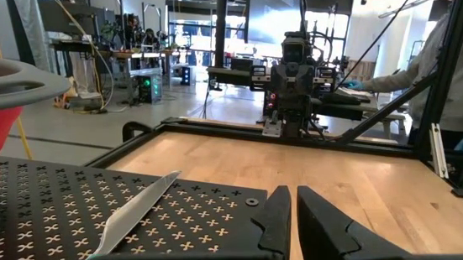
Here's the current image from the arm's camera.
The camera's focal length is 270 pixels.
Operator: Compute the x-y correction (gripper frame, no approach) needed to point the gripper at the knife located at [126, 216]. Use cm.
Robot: 9.4 cm left and 3.9 cm down.
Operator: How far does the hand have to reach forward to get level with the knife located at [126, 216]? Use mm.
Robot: Roughly 41 mm.
